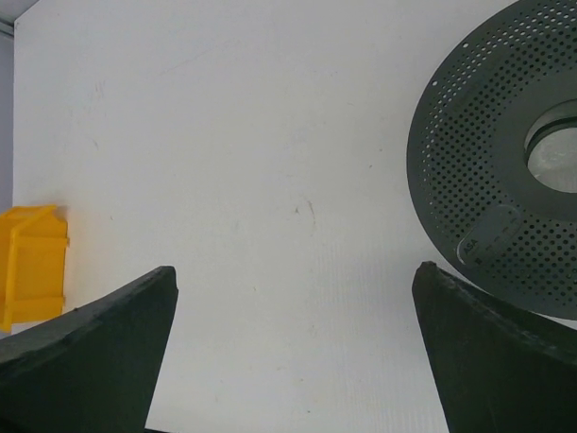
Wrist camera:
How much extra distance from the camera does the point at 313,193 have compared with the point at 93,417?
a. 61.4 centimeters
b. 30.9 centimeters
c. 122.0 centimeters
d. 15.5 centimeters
b. 30.9 centimeters
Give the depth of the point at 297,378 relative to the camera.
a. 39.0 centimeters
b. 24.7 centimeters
a. 39.0 centimeters
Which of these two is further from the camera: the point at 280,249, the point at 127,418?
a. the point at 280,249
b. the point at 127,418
a. the point at 280,249
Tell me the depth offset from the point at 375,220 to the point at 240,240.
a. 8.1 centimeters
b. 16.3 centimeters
a. 8.1 centimeters
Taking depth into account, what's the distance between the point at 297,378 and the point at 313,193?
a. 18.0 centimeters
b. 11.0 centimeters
a. 18.0 centimeters
